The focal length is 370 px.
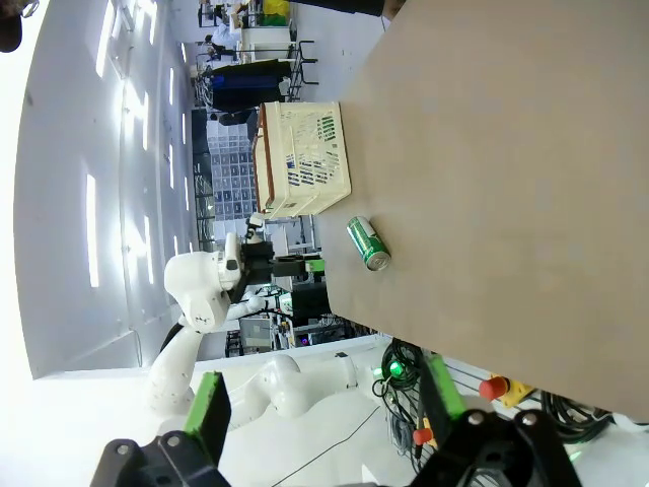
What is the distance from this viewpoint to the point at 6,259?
1.605 meters

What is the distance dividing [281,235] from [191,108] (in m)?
3.633

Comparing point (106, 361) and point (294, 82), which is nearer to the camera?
point (106, 361)

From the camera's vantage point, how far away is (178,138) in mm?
5349

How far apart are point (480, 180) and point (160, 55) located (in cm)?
623.4

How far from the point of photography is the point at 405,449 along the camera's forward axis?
1.017m

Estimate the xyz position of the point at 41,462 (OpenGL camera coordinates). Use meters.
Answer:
(-1.691, -1.271, -1.466)

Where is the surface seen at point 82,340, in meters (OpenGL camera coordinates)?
(-1.858, -0.694, -2.373)

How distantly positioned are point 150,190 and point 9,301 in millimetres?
3197

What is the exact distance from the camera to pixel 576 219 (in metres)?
0.296

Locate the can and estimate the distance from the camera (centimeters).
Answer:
(367,245), 73.5 centimeters

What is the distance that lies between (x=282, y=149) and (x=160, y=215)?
4.622m

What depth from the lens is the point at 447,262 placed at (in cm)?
53.8

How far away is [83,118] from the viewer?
2.704 m

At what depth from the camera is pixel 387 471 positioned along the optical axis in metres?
1.075

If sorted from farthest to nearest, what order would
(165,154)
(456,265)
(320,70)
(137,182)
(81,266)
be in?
(165,154)
(137,182)
(320,70)
(81,266)
(456,265)

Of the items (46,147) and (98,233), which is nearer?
(46,147)

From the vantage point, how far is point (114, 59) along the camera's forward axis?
3335 millimetres
